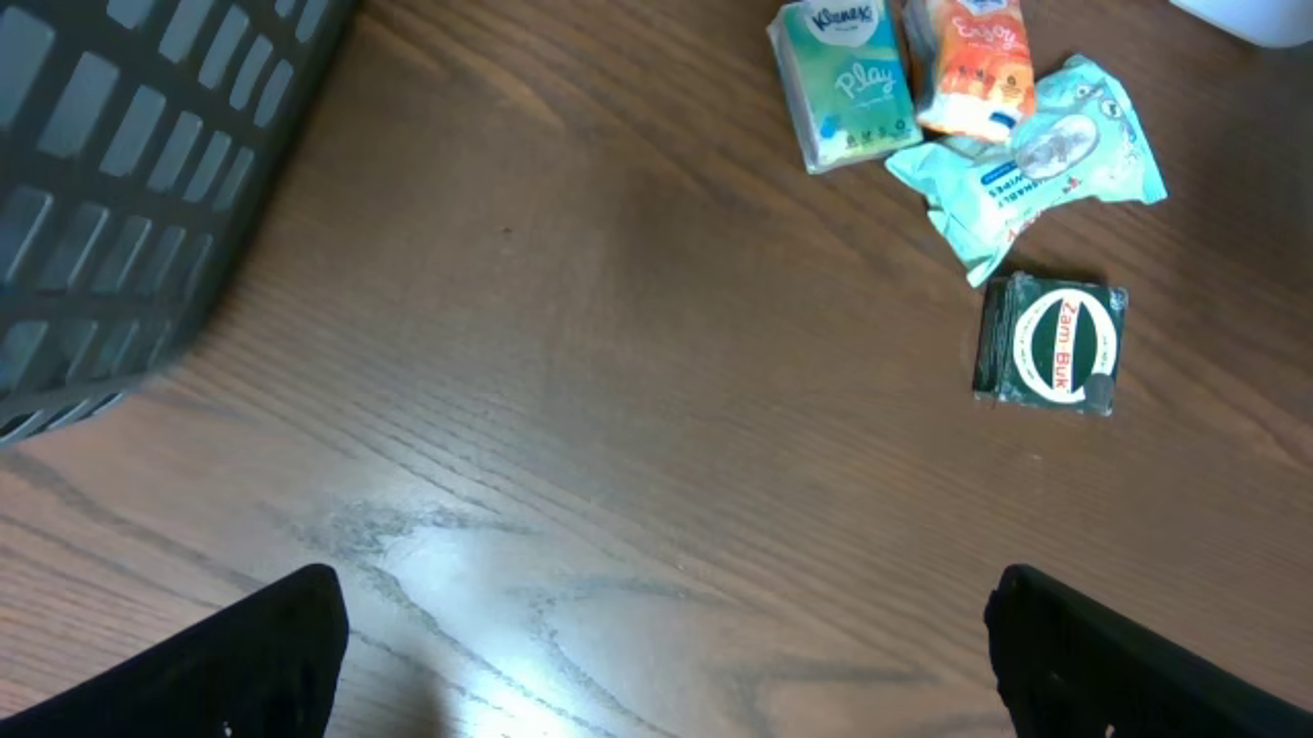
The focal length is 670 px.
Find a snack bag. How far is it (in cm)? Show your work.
Pixel: (969, 42)
Opposite edges: (917, 74), (1031, 66)
Size in pixels = sqrt((1031 - 917)**2 + (74 - 66)**2) = 114 px
Physical size ~ 4.8 cm
Distance from the camera = focal length * physical size / size in pixels = 670 * 4.8 / 114 = 28.2 cm
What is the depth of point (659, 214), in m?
0.320
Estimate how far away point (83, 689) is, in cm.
6.1
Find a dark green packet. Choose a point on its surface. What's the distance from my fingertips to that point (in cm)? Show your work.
Where the fingertips would meet: at (655, 605), depth ~ 9.5 cm
Dark green packet: at (1051, 320), depth ~ 32.2 cm
Ahead = object depth - fingertip depth = 32.2 - 9.5 = 22.7 cm
Right of the fingertips ~ 19.0 cm
Down from the fingertips ~ -5.8 cm
Distance = sqrt(ahead**2 + right**2 + down**2) = sqrt(22.7**2 + 19.0**2 + (-5.8)**2) = 30.2 cm
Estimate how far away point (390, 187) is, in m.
0.305
